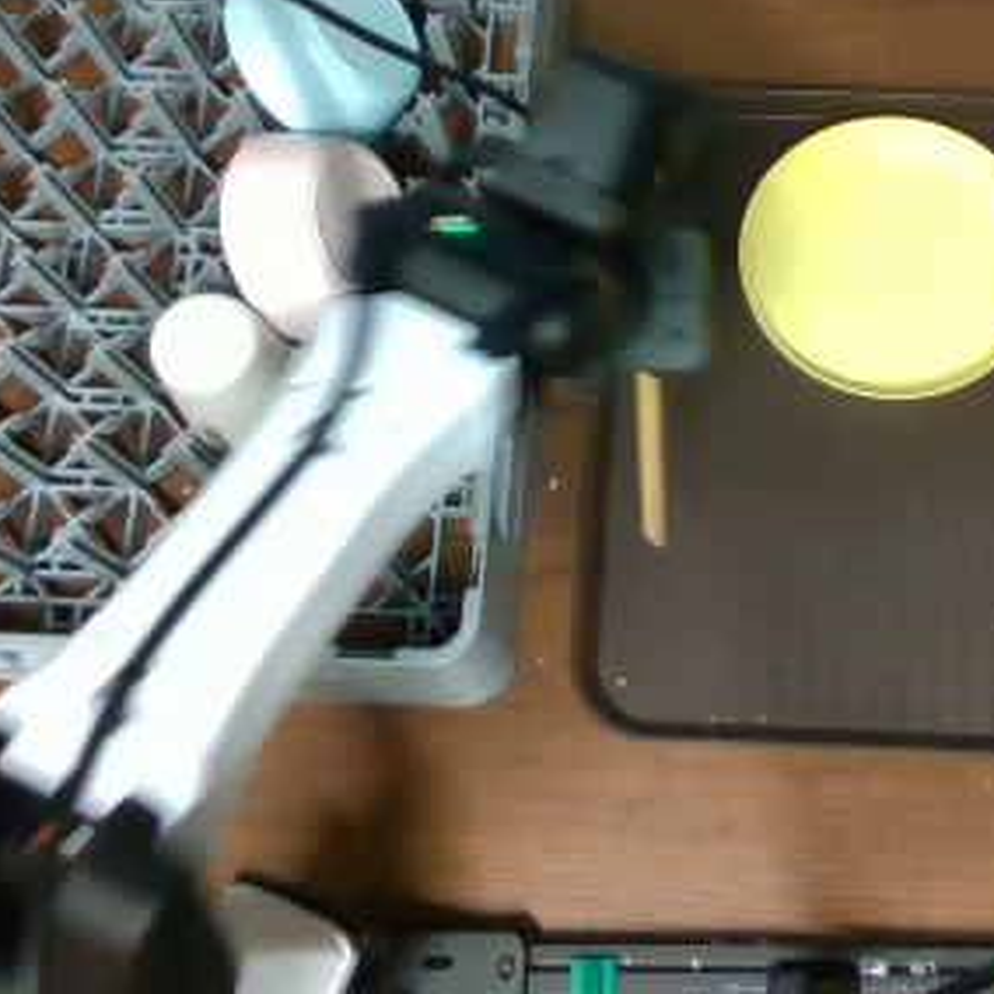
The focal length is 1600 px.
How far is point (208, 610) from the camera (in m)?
0.45
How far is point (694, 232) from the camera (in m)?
0.70
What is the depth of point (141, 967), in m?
0.40
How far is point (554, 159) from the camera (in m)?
0.58
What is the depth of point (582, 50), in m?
0.58
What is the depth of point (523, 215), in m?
0.59
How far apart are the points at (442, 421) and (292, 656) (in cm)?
8.5
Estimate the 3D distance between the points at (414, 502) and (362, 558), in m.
0.03
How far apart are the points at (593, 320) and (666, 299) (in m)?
0.13
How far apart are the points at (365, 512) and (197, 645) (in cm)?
6.5
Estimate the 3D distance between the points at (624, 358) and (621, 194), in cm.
11.8
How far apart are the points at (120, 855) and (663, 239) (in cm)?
37.2
